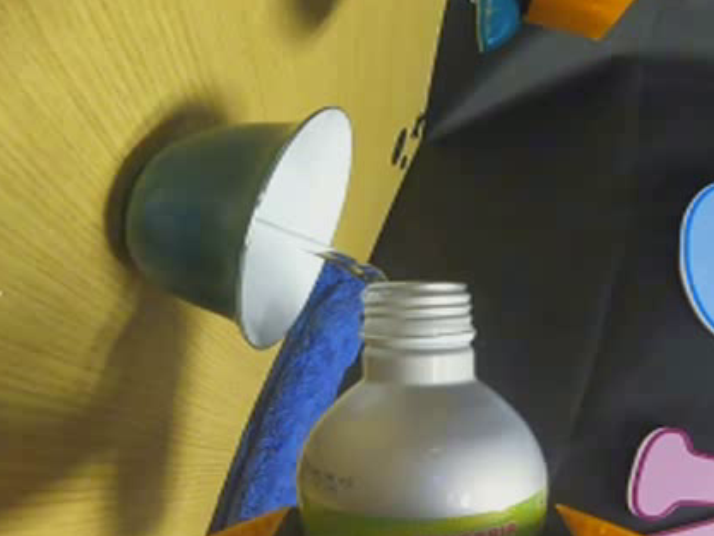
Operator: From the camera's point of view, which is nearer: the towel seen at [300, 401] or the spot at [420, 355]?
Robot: the spot at [420, 355]
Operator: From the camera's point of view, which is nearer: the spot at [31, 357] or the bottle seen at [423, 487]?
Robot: the bottle seen at [423, 487]
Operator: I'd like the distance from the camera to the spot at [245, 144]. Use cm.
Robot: about 14.9 centimeters
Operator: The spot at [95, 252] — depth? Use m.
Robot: about 0.149 meters
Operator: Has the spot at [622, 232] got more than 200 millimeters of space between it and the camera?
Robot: yes
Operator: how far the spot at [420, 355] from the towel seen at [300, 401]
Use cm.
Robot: about 24.1 centimeters
